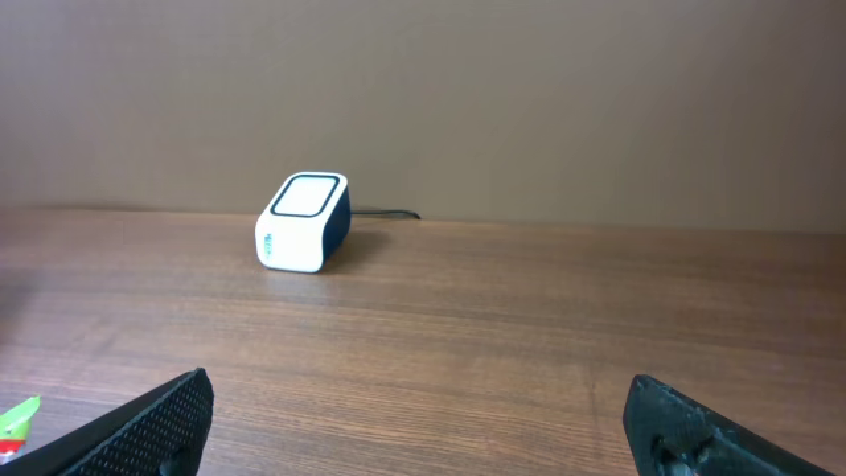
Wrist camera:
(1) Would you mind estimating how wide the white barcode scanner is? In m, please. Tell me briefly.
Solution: I'd put it at 0.112 meters.
